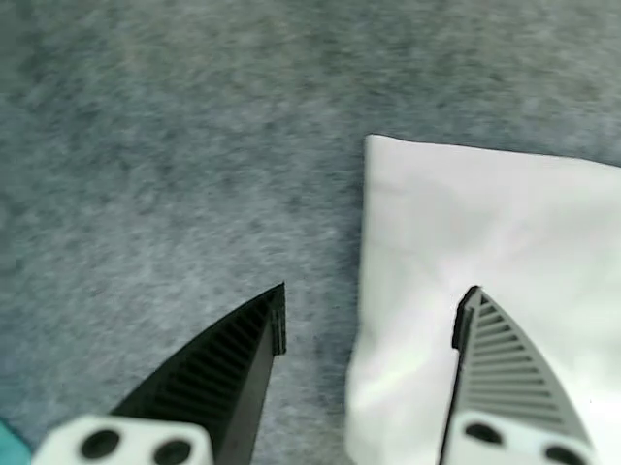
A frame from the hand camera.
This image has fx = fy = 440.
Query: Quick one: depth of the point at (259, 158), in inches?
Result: about 6.5 inches
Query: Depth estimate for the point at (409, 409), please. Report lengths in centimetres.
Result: about 16.8 centimetres
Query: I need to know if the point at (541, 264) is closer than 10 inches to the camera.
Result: yes
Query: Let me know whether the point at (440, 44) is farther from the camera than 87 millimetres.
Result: yes
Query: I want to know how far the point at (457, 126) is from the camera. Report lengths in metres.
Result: about 0.162 metres
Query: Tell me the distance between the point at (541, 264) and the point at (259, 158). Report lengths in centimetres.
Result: about 11.1 centimetres
